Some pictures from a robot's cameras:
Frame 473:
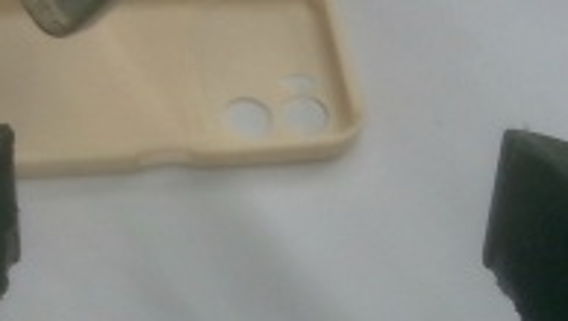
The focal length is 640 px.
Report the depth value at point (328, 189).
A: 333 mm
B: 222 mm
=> B
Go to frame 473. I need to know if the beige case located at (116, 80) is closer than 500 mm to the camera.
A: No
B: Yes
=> B
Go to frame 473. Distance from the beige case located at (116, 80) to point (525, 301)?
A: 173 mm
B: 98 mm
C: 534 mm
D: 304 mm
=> A
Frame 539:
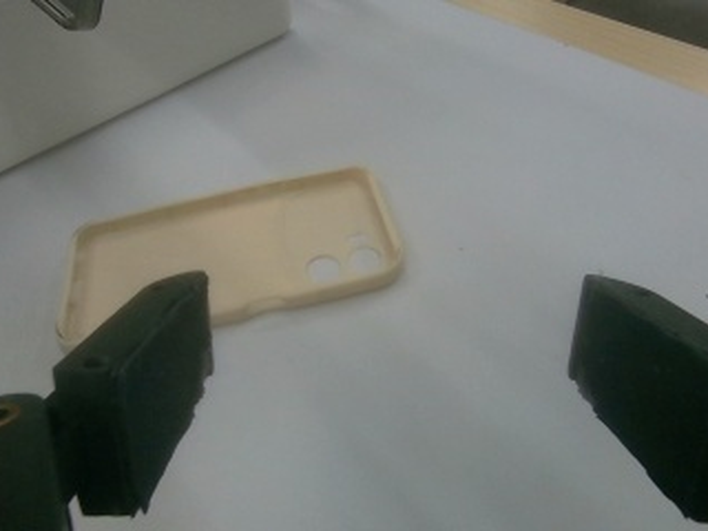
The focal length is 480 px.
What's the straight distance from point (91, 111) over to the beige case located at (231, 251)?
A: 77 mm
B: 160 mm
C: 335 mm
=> B
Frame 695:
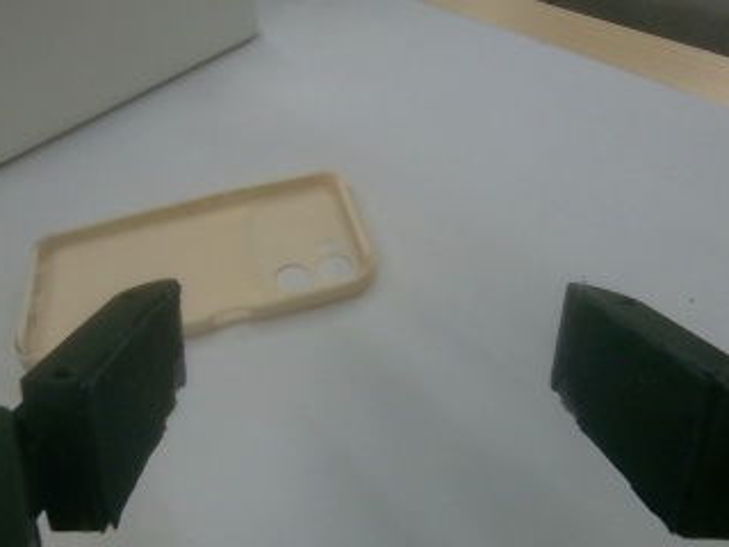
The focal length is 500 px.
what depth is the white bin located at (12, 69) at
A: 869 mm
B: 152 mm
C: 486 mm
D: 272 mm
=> D
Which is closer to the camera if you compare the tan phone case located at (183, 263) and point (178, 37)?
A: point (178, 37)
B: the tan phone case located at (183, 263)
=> B
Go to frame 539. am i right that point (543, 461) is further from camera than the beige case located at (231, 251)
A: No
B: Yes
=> A
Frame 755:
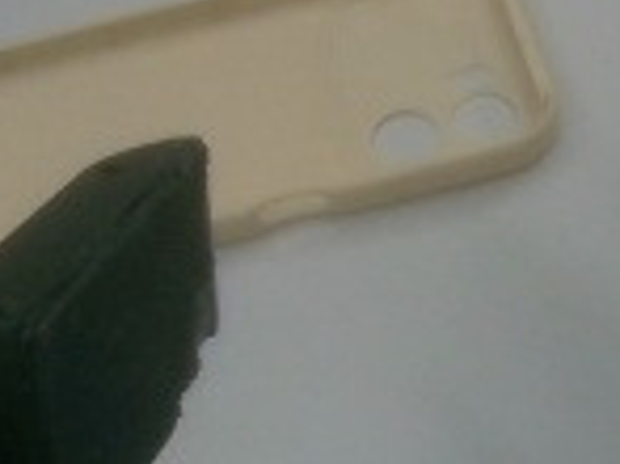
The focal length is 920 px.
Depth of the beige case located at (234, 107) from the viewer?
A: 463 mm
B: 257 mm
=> B
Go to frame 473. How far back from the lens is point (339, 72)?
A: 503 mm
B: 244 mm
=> B
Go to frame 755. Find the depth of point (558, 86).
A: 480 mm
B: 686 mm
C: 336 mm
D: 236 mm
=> D
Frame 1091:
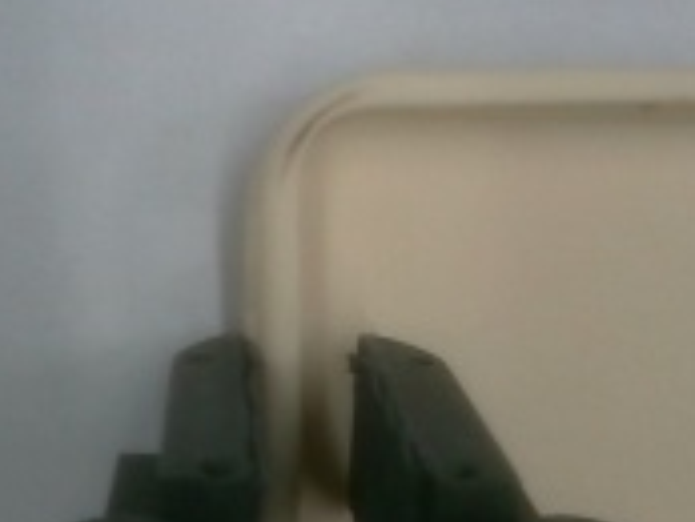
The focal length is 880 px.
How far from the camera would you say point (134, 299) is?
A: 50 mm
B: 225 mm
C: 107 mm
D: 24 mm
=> C
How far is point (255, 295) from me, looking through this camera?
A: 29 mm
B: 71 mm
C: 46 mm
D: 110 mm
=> D
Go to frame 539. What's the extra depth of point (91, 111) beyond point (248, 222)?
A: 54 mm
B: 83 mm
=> A
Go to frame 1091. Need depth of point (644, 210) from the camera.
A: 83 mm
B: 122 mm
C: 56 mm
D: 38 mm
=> B
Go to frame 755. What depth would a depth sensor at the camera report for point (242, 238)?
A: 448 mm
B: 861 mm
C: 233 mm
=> C
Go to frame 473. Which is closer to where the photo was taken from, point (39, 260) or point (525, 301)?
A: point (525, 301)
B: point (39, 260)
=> A
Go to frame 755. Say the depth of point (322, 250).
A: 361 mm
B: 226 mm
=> B
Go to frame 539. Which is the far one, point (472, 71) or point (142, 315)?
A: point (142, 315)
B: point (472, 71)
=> B
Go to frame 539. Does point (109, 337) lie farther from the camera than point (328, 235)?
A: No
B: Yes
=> A
